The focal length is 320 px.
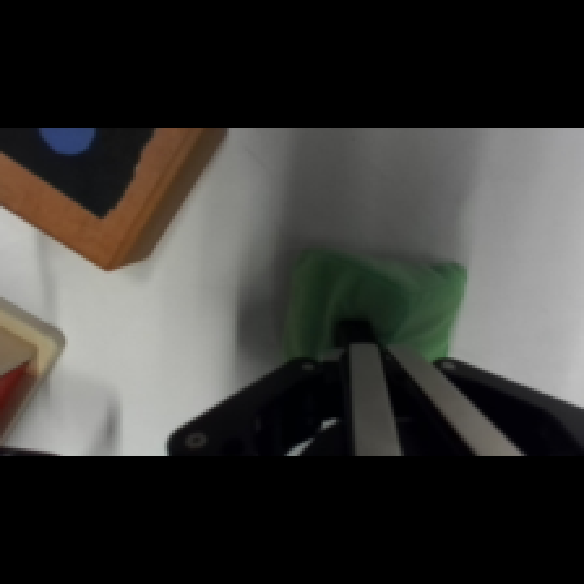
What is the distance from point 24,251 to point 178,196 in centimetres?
9.5

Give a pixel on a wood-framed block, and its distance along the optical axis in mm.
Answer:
[110, 183], 135 mm

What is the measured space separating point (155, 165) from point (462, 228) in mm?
169

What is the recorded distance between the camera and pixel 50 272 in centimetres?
17.8

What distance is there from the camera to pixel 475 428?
0.08 metres

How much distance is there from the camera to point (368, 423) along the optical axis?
0.260ft

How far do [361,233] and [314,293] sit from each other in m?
0.06

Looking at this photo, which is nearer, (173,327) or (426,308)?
(426,308)

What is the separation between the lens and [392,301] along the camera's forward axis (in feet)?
0.46

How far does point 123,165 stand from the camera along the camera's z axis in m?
0.13

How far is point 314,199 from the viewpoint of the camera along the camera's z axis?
0.585 ft

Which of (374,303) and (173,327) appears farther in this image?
(173,327)

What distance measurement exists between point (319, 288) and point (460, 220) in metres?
0.10

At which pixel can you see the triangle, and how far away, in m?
(379, 303), 0.143 m

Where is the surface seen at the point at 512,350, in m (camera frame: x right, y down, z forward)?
(0.144, 0.036, 0.208)

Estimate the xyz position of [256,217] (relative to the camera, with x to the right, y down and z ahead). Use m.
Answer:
(-0.021, -0.044, 0.178)

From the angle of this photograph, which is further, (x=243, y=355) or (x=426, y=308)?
(x=243, y=355)

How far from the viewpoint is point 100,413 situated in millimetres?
198

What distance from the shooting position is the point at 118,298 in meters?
0.18
